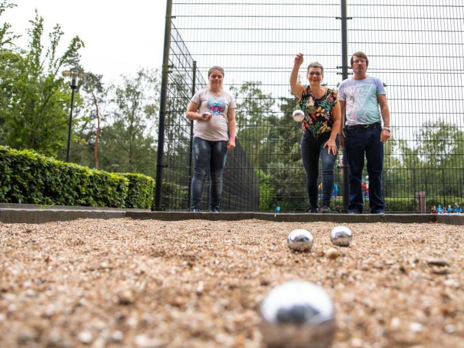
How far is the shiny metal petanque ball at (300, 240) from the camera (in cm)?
183.4
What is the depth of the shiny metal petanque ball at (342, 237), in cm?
200.2
